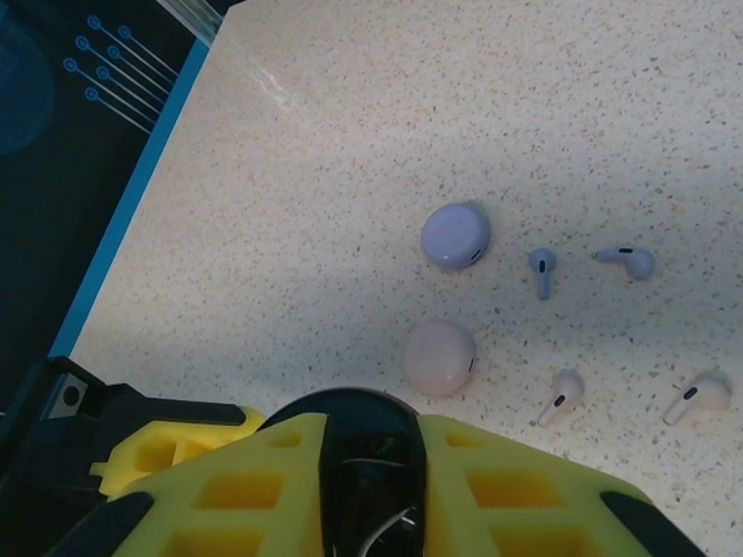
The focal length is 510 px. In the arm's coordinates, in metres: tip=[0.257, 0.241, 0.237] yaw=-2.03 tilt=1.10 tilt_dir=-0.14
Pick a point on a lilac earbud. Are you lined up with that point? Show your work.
Lilac earbud: at (639, 261)
Spot straight below the gripper: (378, 442)
Gap right in the picture: about 0.050 m
Gap up in the picture: about 0.126 m
Picture right, in the arm's axes = (cos(yaw), sin(yaw)) = (cos(-2.03), sin(-2.03)) = (-0.443, -0.896)
Picture up, in the arm's axes = (-sin(yaw), cos(yaw)) = (0.896, -0.443)
Move = gap right * picture right + gap up * picture up = 0.050 * (-0.443, -0.896) + 0.126 * (0.896, -0.443) = (0.091, -0.101) m
Goal = tip + move = (0.257, 0.241) + (0.091, -0.101) = (0.348, 0.140) m
Length of the move = sqrt(0.091^2 + (-0.101)^2) = 0.136 m
Lined up (within 0.02 m)? 0.136 >= 0.02, so no
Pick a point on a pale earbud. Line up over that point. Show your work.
Pale earbud: at (707, 390)
Spot straight below the gripper: (378, 442)
Gap right in the picture: about 0.061 m
Gap up in the picture: about 0.051 m
Picture right, in the arm's axes = (cos(yaw), sin(yaw)) = (cos(-2.03), sin(-2.03)) = (-0.443, -0.896)
Picture up, in the arm's axes = (-sin(yaw), cos(yaw)) = (0.896, -0.443)
Move = gap right * picture right + gap up * picture up = 0.061 * (-0.443, -0.896) + 0.051 * (0.896, -0.443) = (0.019, -0.077) m
Goal = tip + move = (0.257, 0.241) + (0.019, -0.077) = (0.276, 0.164) m
Length of the move = sqrt(0.019^2 + (-0.077)^2) = 0.079 m
Lined up already (within 0.02 m)? 0.079 >= 0.02, so no
